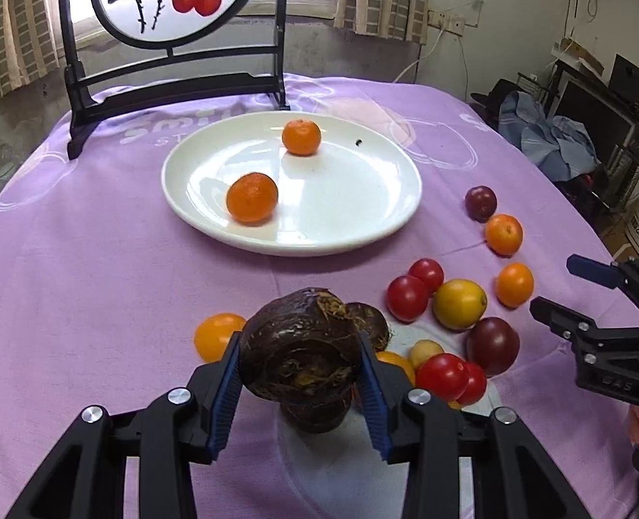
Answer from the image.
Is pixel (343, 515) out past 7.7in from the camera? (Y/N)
N

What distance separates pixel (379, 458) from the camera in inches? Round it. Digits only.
6

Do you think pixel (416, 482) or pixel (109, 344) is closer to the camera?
pixel (416, 482)

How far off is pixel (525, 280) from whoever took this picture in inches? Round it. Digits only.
8

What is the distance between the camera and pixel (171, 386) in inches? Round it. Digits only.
6

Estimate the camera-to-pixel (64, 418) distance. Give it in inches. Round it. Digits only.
5

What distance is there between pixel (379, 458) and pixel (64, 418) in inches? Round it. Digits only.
8

